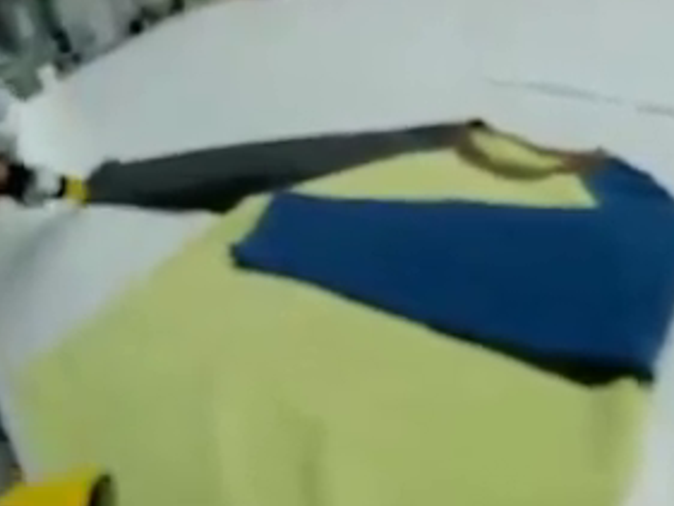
Operator: Estimate the camera's range to the point at (526,476).
1) 0.190 metres 2) 0.107 metres
Robot: 1)
Operator: Distance from camera: which is greater, the point at (157,190) or the point at (375,500)?
1) the point at (157,190) 2) the point at (375,500)
Robot: 1)
Operator: Which lies at the greater depth: the point at (452,485) or the point at (329,53)?
1) the point at (329,53) 2) the point at (452,485)
Robot: 1)
Operator: Checking: how far is the point at (411,500) from my camera right now?
1) 0.094 metres 2) 0.200 metres 3) 0.421 metres
Robot: 2)
